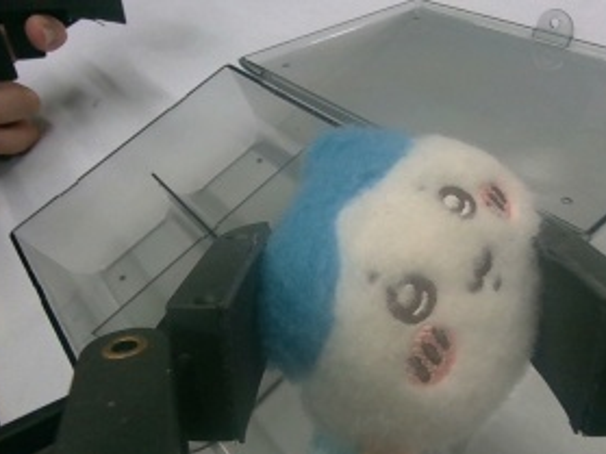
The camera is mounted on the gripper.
Set the gripper width for the plush at (396,313): how wide is it? (in cm)
=> 4.9cm
